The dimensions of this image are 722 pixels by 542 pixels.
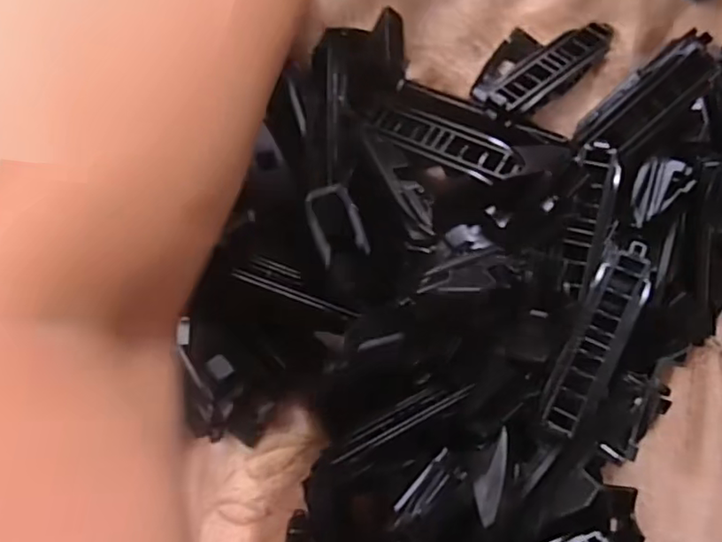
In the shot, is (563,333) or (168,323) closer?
(168,323)

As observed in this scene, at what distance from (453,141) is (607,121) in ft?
0.215

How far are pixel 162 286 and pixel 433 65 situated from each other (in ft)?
0.531

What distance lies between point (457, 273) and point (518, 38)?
0.125m

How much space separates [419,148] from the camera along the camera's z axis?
0.840 feet

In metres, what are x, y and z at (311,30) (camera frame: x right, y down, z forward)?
(-0.023, -0.113, 0.277)

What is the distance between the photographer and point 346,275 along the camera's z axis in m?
0.242

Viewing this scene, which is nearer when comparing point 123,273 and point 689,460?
point 123,273

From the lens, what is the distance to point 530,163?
0.765 ft

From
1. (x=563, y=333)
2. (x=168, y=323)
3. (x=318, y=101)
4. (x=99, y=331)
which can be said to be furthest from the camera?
(x=318, y=101)

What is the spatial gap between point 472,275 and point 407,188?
4.3cm

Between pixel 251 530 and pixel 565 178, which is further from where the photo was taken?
pixel 251 530

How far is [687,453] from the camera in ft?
0.882

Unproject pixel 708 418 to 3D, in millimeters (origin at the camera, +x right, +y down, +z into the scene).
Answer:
(159, 67, 267)

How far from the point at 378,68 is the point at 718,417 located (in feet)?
0.725

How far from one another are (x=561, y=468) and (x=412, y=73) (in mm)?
184

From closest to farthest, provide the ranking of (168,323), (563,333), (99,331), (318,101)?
(99,331)
(168,323)
(563,333)
(318,101)

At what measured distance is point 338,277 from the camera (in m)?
0.242

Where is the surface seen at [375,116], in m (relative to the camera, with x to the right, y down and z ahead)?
(0.007, -0.069, 0.264)

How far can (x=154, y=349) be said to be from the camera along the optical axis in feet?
0.621

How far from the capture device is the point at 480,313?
0.781 ft

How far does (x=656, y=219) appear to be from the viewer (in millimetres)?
250

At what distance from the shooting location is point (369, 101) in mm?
264
